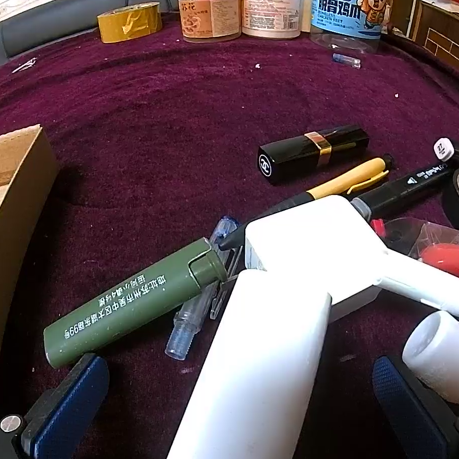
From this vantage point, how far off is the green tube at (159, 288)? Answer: The green tube at (159, 288) sits about 10.7 cm away.
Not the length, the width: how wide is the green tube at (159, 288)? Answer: Around 1.8 cm across.
